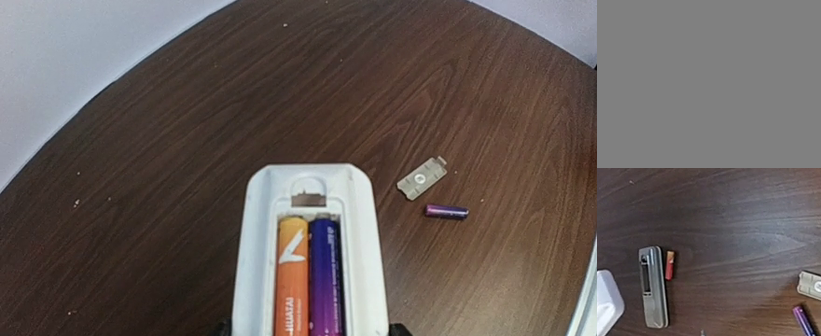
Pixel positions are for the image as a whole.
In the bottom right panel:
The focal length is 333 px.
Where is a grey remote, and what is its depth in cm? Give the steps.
Pixel: (653, 287)
Edges: (649, 246), (656, 327)
Apparent size = √((656 - 649)² + (327 - 246)²) = 81 px
Actual size ≈ 13.0 cm
Distance from the camera = focal length × actual size / apparent size = 333 × 13.0 / 81 = 53.4 cm
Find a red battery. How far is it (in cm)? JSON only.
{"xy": [669, 265], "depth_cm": 50.8}
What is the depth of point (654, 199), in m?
0.544
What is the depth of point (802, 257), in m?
0.353
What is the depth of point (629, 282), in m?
0.613
